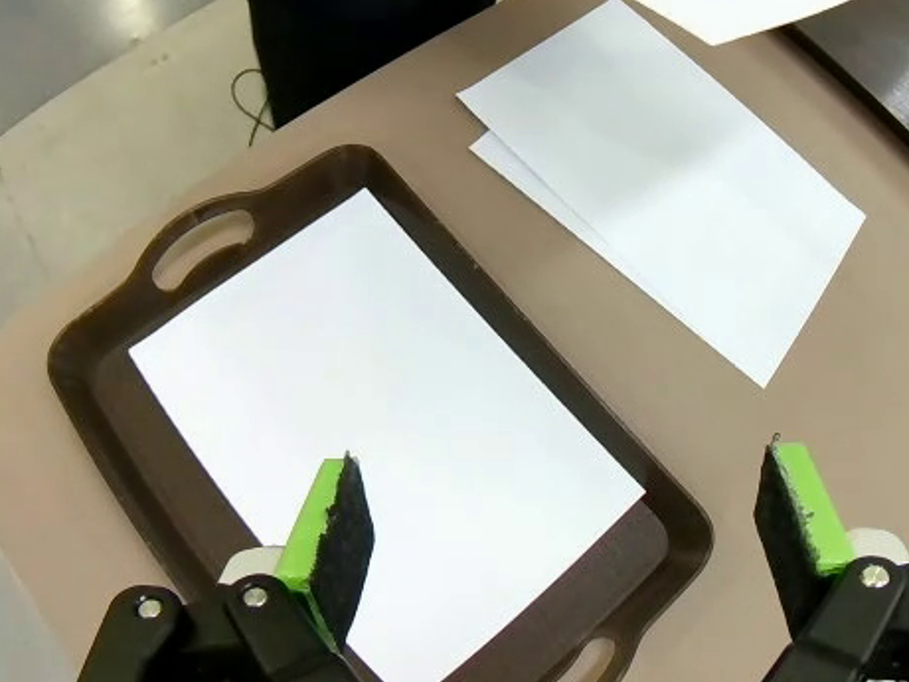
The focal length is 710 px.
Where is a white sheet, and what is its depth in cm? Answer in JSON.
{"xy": [688, 192], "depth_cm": 58.0}
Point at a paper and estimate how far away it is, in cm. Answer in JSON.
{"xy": [340, 344], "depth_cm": 46.5}
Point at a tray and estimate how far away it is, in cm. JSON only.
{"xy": [645, 562], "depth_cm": 43.9}
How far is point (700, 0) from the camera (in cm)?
41.1
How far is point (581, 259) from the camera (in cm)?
53.5
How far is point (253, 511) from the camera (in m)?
0.405
